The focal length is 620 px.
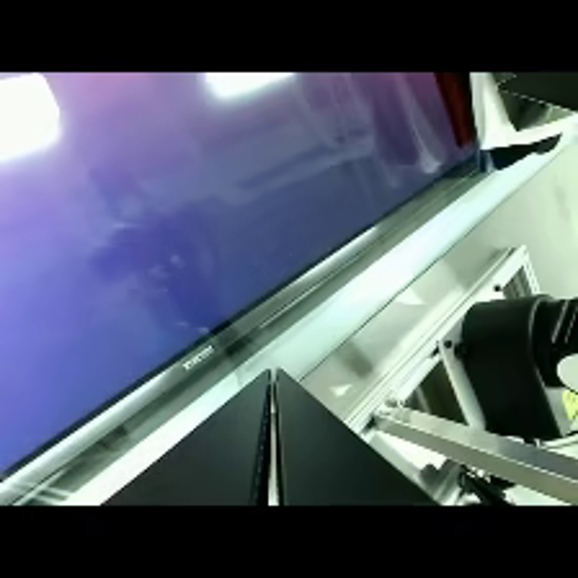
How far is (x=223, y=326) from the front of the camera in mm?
461

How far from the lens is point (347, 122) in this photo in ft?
1.917

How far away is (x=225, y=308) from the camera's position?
465 mm

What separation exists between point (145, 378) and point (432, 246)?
0.365 meters

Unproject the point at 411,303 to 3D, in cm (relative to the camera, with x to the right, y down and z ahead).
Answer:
(14.1, 0.4, 61.7)

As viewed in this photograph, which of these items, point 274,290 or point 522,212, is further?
point 522,212

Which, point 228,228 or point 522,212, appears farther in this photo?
point 522,212

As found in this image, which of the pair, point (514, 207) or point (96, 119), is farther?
point (514, 207)

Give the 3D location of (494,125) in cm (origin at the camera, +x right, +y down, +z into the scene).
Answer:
(24.7, -19.1, 68.0)

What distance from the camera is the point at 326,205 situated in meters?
0.554

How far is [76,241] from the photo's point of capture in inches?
15.33

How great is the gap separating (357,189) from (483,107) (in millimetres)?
205

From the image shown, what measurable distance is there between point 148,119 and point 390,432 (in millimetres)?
321

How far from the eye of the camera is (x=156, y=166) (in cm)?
43.6

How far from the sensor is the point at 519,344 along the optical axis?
58.3 cm

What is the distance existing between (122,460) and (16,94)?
23.4cm

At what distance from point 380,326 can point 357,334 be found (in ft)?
0.124

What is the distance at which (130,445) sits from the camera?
0.395 metres

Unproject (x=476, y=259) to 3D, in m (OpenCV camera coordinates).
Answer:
(0.239, -0.046, 0.717)

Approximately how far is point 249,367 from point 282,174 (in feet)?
0.549

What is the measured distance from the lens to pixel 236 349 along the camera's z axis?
0.465m
